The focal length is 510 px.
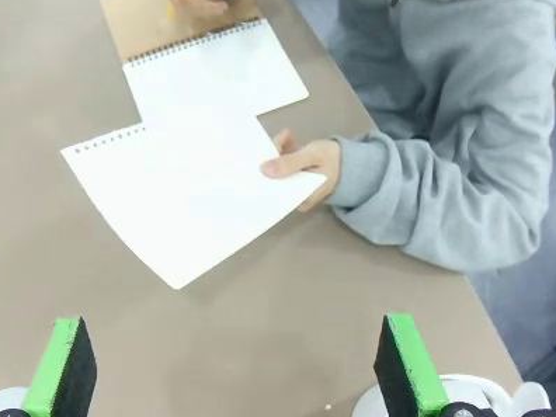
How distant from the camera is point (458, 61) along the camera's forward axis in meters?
0.586

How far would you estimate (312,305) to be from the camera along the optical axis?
561mm

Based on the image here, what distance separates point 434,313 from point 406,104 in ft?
1.334

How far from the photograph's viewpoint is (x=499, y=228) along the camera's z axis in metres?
0.552

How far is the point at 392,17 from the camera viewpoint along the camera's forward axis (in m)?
0.691

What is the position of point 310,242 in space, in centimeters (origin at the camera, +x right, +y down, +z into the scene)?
(3.8, 3.9, 58.5)

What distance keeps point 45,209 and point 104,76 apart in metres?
0.197

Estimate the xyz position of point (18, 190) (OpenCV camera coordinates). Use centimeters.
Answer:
(-32.3, -2.3, 58.1)

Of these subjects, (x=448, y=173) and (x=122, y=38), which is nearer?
(x=448, y=173)

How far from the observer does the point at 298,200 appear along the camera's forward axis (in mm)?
461

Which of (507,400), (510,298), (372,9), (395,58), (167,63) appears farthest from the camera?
(510,298)

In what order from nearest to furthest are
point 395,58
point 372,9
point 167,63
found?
point 167,63 < point 372,9 < point 395,58

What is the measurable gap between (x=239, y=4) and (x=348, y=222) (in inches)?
14.27

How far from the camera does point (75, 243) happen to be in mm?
565

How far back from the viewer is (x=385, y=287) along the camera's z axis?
0.574 metres

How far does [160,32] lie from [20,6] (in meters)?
0.246

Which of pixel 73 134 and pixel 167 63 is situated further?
pixel 167 63

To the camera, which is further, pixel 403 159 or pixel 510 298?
pixel 510 298

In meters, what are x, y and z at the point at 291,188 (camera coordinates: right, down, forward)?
(0.012, -0.018, 0.464)

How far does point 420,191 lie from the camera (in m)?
0.529

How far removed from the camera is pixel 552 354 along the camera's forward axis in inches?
56.36

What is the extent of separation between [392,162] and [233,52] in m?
0.282

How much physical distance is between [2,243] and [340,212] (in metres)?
0.404
